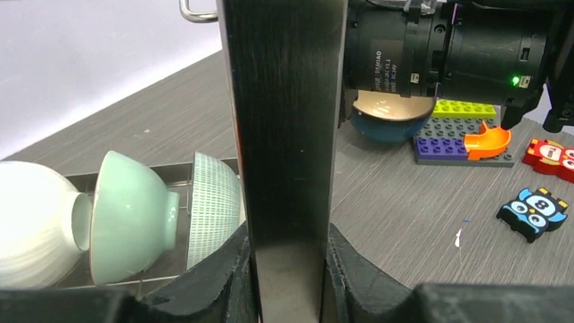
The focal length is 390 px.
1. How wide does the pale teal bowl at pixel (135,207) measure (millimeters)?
Around 71 millimeters.
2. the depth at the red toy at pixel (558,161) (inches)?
Around 19.3 inches.
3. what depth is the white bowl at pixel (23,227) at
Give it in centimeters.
Around 28.9 centimeters.
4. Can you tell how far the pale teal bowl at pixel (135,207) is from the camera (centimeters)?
Around 31.7 centimeters.
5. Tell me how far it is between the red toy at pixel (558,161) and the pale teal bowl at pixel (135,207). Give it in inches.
Around 19.9 inches.
